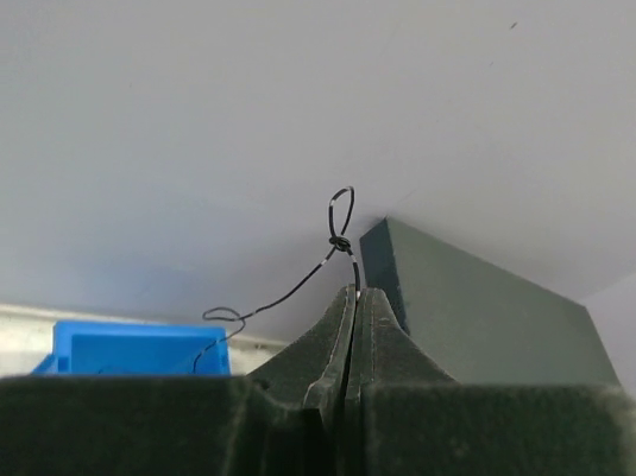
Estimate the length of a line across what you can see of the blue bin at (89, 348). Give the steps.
True span ~ 15.0 cm
Opposite edges: (54, 347), (227, 347)
Span in the image = 227 - 54 = 173 px
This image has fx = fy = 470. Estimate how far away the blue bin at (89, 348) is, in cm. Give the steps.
Distance from the camera = focal length * true span / span in the image = 470 * 15.0 / 173 = 40.8 cm
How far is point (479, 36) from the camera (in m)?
0.310
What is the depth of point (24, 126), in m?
0.287
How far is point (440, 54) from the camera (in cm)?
31.5
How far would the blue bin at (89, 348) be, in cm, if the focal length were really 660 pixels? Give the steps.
Distance from the camera = focal length * true span / span in the image = 660 * 15.0 / 173 = 57.2 cm
